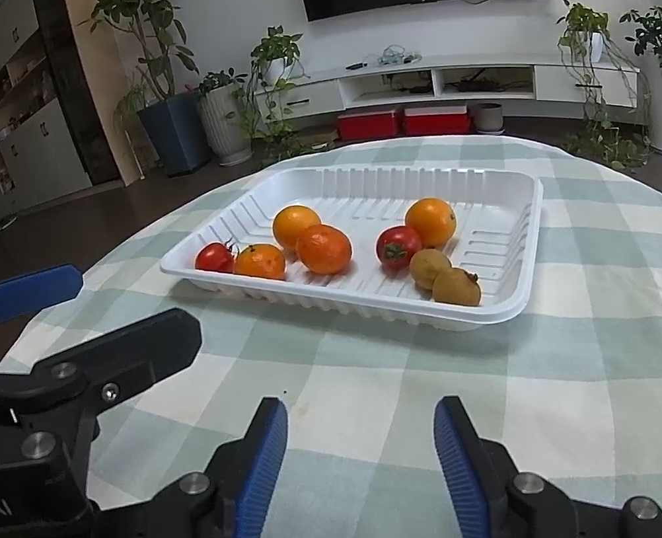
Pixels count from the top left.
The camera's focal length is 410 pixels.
Operator: which one closer to camera, the point at (x=598, y=50) or the point at (x=442, y=112)?
Robot: the point at (x=598, y=50)
Operator: For this image, is the camera closer to the point at (x=345, y=123) or not, when compared with the point at (x=538, y=366)? (Y/N)
Robot: N
Operator: Of the point at (x=442, y=533) and the point at (x=20, y=216), which has the smaller depth?
Robot: the point at (x=442, y=533)
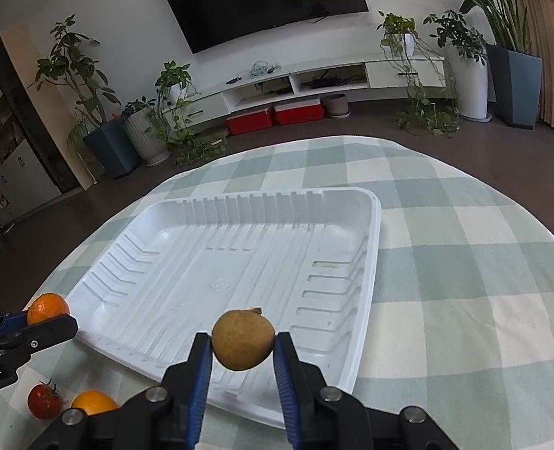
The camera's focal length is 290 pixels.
Operator: which one closer to camera, the point at (x=322, y=384) or the point at (x=472, y=185)?
Robot: the point at (x=322, y=384)
Operator: For this image, is the camera closer to the point at (x=171, y=33) or not, when compared with the point at (x=272, y=438)? (Y/N)
Robot: N
Operator: Of the point at (x=429, y=338) and the point at (x=192, y=84), which has the smaller depth?
Robot: the point at (x=429, y=338)
